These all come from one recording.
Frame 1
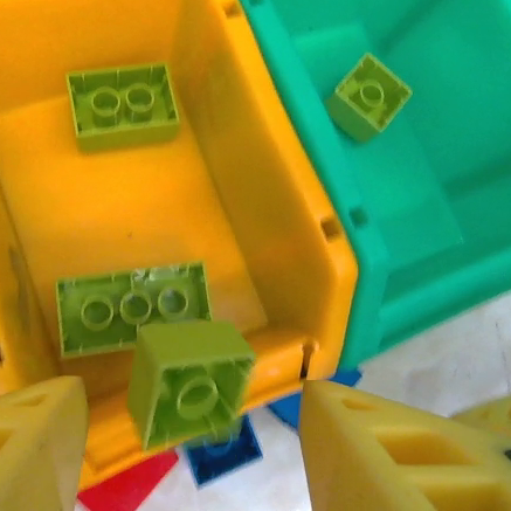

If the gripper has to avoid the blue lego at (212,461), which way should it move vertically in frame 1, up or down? Up
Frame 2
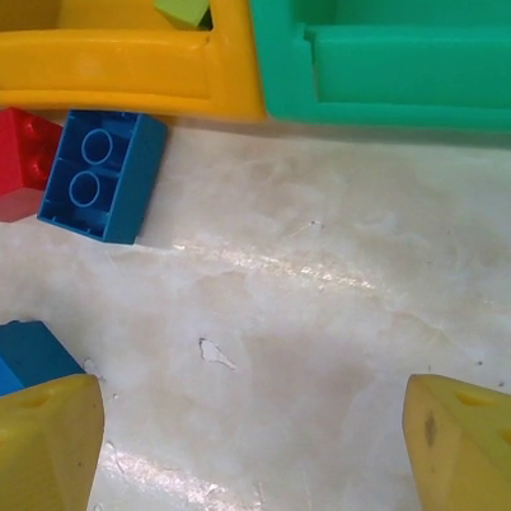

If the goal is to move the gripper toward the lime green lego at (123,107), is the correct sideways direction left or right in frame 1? Left
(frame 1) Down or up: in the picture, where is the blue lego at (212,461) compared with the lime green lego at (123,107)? Down
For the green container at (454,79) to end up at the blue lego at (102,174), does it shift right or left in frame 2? Left
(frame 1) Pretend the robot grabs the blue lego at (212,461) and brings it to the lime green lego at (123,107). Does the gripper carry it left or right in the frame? Left
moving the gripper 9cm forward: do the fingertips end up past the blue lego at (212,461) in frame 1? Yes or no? Yes
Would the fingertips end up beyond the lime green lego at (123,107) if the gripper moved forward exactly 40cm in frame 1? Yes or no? Yes
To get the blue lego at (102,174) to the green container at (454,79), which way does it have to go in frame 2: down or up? Up
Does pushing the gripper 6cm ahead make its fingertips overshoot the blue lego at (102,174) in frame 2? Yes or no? No
